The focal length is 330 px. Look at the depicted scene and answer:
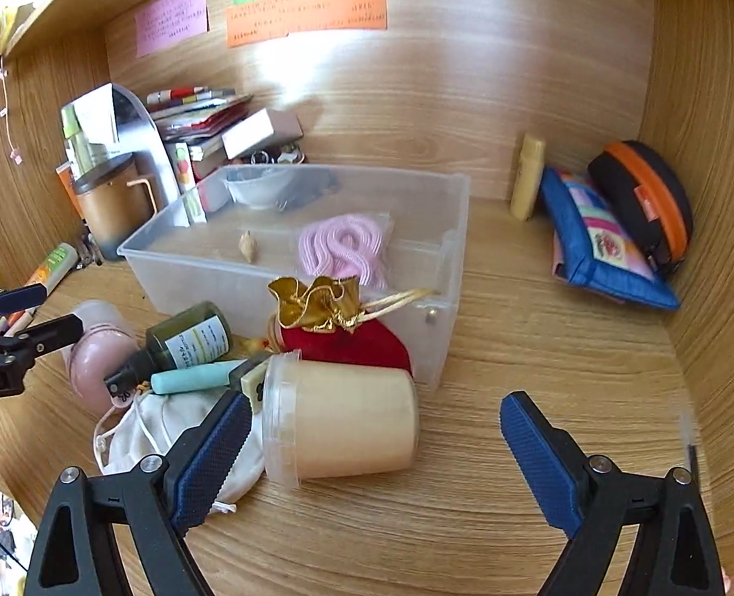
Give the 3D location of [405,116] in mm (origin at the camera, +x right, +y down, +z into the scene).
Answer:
(44, -216, 345)

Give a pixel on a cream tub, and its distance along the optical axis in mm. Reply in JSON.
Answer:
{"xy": [342, 422], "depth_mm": 127}

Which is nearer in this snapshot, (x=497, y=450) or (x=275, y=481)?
(x=275, y=481)

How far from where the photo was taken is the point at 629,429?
0.521 feet

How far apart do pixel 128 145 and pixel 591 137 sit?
1.849ft

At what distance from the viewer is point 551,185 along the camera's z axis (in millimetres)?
295

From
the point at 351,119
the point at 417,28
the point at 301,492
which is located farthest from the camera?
the point at 351,119

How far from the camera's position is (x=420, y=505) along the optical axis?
0.146 m

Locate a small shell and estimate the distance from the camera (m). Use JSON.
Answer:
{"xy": [248, 245], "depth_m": 0.299}

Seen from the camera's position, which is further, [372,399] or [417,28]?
[417,28]

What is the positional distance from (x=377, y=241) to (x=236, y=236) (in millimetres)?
171

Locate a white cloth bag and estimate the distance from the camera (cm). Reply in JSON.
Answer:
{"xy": [167, 428], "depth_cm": 13.3}

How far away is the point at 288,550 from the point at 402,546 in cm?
5.9

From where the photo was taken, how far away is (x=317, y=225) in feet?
0.958

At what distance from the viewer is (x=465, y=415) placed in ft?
0.604

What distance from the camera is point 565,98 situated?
27.3 cm

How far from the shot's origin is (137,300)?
272 millimetres

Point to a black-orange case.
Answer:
(650, 194)

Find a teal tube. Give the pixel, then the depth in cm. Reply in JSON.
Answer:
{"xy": [194, 380], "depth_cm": 16.4}

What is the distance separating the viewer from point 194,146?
0.310 meters

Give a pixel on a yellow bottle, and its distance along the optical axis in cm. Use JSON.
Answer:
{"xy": [528, 183], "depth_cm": 31.3}

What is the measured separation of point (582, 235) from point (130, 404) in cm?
35.0

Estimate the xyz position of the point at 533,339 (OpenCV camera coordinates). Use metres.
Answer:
(0.126, 0.031, 0.224)
